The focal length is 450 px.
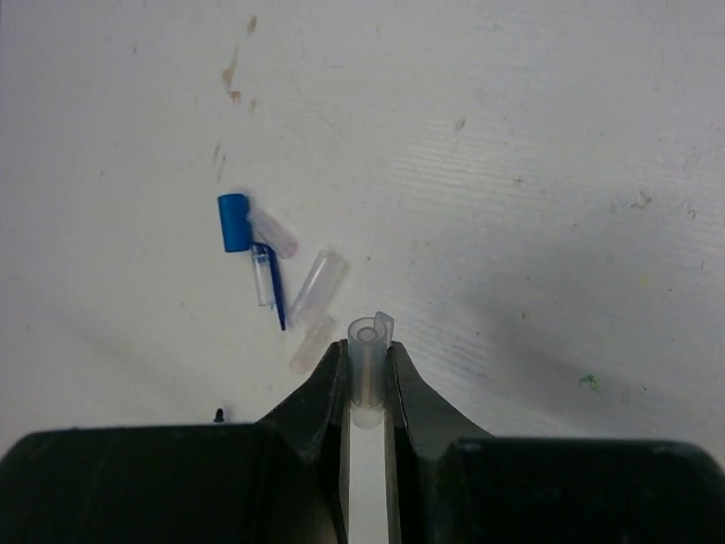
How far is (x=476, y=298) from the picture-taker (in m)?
0.187

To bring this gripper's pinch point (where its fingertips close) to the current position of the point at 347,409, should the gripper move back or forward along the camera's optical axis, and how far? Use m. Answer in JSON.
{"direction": "back", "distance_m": 0.040}

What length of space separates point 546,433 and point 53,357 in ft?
1.304

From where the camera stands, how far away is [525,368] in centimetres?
17.9

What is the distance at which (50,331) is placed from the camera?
1.241 ft

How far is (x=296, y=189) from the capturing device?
0.231m

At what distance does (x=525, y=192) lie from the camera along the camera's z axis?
6.85 inches

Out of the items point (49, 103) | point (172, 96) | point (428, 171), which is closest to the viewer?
point (428, 171)

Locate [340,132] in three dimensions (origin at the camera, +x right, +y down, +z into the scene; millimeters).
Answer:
(-15, -71, 215)

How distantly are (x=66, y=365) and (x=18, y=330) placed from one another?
0.284ft

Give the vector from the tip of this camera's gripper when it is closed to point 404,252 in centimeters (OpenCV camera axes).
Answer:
(1.6, -3.0, 5.3)

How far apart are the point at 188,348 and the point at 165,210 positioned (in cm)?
9.0

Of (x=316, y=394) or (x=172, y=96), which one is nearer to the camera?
(x=316, y=394)

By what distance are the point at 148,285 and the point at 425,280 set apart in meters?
0.203

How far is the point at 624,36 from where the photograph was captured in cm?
15.3

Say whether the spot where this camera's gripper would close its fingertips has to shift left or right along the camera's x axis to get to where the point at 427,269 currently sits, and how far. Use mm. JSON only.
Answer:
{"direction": "right", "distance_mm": 26}

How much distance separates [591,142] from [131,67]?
289mm

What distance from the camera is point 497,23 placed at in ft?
0.571

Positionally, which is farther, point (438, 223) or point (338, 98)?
point (338, 98)

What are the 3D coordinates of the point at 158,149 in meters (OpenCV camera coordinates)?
(-0.138, -0.084, 0.286)

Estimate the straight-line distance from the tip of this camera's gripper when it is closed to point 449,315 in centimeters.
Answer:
5.7

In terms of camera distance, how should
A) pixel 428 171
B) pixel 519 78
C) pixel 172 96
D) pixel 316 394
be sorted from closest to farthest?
pixel 316 394, pixel 519 78, pixel 428 171, pixel 172 96

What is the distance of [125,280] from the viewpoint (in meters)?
0.315

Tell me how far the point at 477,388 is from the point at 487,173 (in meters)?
0.090

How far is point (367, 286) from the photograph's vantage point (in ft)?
0.700

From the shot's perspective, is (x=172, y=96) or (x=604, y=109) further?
(x=172, y=96)

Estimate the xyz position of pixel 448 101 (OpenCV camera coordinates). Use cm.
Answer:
(3.2, -7.5, 18.7)
